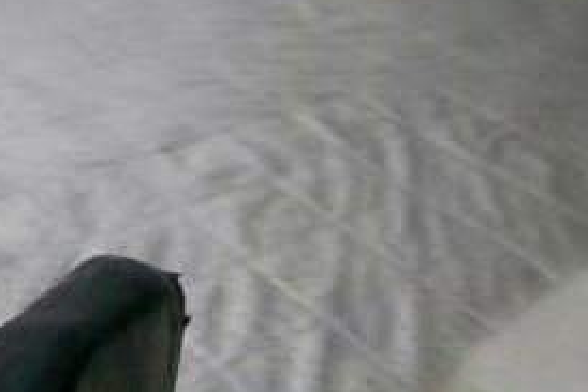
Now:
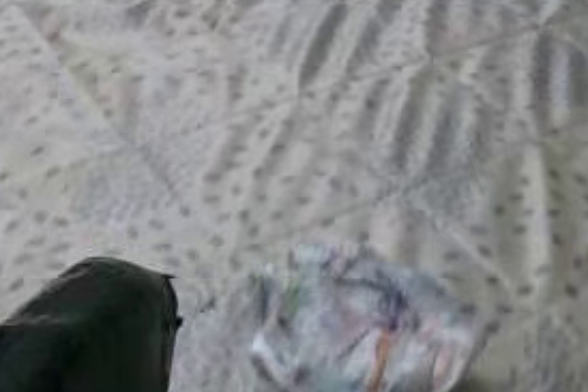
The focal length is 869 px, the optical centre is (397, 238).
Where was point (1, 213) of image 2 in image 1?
out of view
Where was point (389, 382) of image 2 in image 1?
out of view
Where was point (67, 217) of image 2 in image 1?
out of view
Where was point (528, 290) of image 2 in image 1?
out of view
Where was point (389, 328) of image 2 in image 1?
out of view
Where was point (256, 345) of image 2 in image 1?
out of view
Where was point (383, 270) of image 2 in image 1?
out of view
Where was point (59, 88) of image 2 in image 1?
out of view
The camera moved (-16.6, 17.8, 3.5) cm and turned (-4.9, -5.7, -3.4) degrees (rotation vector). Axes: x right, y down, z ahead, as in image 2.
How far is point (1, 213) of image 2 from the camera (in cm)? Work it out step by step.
Same point in image 1: out of view, so can't triangulate
Depth by eye ≈ 41.0 cm
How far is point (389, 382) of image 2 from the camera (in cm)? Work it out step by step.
Same point in image 1: out of view, so can't triangulate
Depth by eye ≈ 33.4 cm
